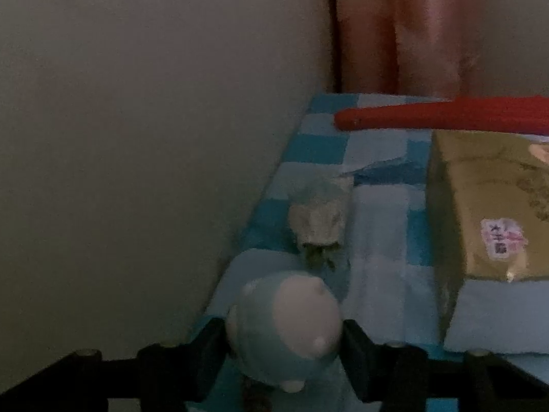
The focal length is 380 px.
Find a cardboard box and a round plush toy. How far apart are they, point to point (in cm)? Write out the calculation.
Cardboard box: at (534, 272), depth ~ 13.2 cm
Round plush toy: at (283, 323), depth ~ 13.3 cm
Gap across the image ~ 10.4 cm
Depth gap = 13.3 - 13.2 = 0.1 cm
Straight-line distance = sqrt(gap across the image**2 + depth gap**2) = sqrt(10.4**2 + 0.1**2) = 10.4 cm
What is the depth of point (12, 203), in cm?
9.0
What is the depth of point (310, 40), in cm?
41.5
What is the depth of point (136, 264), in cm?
15.5
